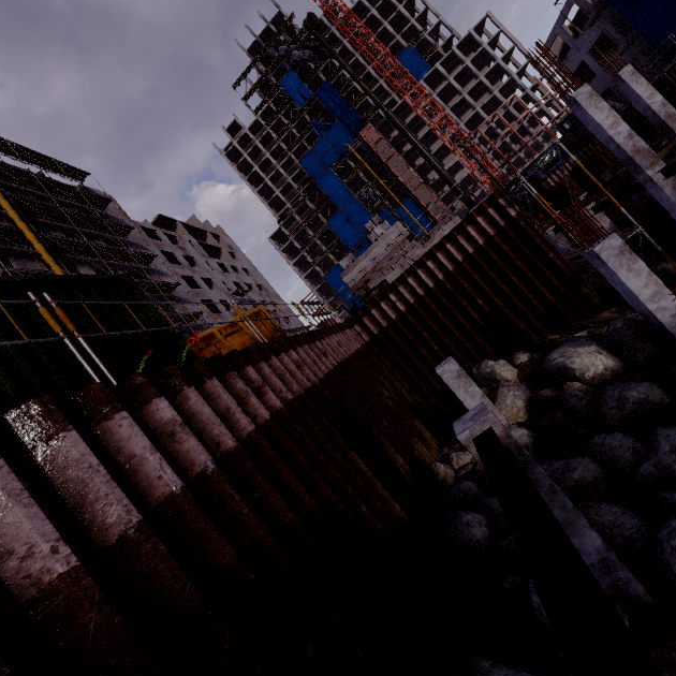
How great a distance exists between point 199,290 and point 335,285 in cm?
3580

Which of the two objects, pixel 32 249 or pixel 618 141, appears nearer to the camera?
pixel 618 141

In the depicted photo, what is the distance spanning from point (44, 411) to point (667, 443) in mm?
9345

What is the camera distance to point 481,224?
44.1 feet

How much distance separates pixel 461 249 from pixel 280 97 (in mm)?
86553

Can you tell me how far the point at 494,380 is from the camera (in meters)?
11.8

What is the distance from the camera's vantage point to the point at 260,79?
7789 centimetres

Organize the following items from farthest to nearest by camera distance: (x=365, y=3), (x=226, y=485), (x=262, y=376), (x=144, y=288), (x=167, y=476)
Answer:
1. (x=365, y=3)
2. (x=144, y=288)
3. (x=262, y=376)
4. (x=226, y=485)
5. (x=167, y=476)

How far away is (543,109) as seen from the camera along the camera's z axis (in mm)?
64134

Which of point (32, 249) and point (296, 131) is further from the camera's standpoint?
point (296, 131)

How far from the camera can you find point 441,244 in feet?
45.6

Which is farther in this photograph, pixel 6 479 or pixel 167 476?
pixel 167 476

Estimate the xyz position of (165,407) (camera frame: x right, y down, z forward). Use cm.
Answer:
(-182, 73, 364)

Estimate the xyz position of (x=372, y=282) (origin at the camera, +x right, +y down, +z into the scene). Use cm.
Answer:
(181, -285, 1772)

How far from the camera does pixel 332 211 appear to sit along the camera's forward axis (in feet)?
257

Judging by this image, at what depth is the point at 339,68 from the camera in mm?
74138

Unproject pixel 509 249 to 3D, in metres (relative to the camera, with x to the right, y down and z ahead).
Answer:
(6.66, -3.44, 13.32)

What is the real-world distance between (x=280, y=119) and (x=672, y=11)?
2819 inches

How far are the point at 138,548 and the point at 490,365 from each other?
11833 millimetres

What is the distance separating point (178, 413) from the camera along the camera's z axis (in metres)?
3.92

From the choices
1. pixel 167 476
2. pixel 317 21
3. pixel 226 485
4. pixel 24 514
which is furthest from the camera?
pixel 317 21

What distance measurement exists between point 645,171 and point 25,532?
18129 mm

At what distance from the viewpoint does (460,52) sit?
6953cm
